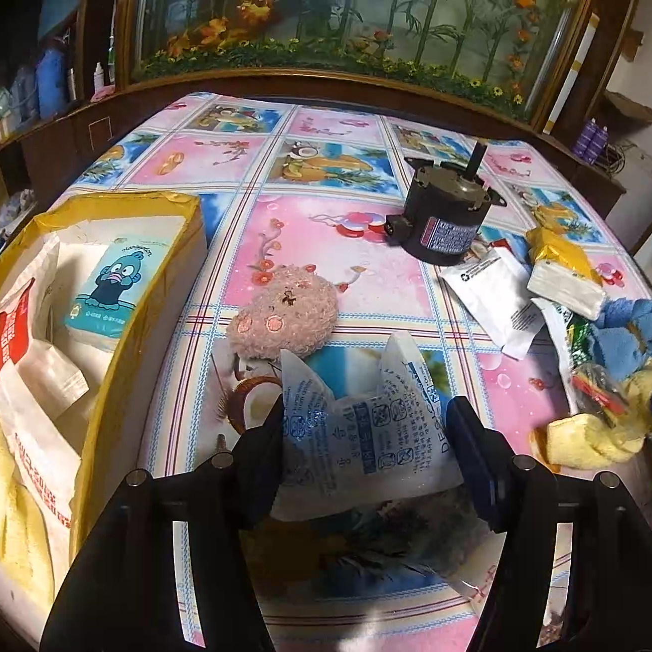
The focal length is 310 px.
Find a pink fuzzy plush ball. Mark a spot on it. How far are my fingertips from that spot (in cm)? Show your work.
Where the fingertips would meet: at (371, 408), depth ≈ 13.1 cm
Pink fuzzy plush ball: at (293, 315), depth ≈ 13.6 cm
Forward = object depth - fingertip depth = 13.6 - 13.1 = 0.5 cm
Right of the fingertips ≈ -3.5 cm
Down from the fingertips ≈ -4.0 cm
Distance = sqrt(forward^2 + right^2 + down^2) = sqrt(0.5^2 + (-3.5)^2 + (-4.0)^2) = 5.3 cm
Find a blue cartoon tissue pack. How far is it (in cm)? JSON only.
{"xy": [123, 266], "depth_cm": 13.3}
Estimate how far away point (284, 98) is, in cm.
43.3
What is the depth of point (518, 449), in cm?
14.9
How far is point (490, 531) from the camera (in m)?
0.10
